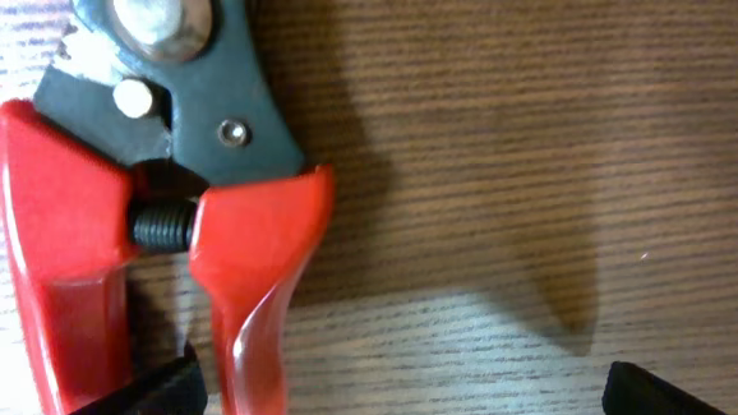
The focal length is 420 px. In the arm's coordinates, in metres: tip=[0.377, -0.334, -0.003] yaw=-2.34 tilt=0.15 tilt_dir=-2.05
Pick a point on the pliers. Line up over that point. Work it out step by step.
Pliers: pixel (151, 110)
Spot straight below the gripper: (400, 360)
Offset right in the image ≈ -0.040 m
Offset up in the image ≈ 0.061 m
Image right, in the arm's axes = (cos(yaw), sin(yaw)) = (cos(-2.34), sin(-2.34)) = (-0.696, -0.718)
Image up, in the arm's axes = (-sin(yaw), cos(yaw)) = (0.718, -0.696)
Move = offset right · image right + offset up · image up = -0.040 · (-0.696, -0.718) + 0.061 · (0.718, -0.696) = (0.072, -0.014) m
Goal = tip + move = (0.377, -0.334) + (0.072, -0.014) = (0.449, -0.348) m
Length of the move = √(0.072² + (-0.014)²) = 0.073 m
Lined up already (within 0.02 m)? 0.073 ≥ 0.02, so no
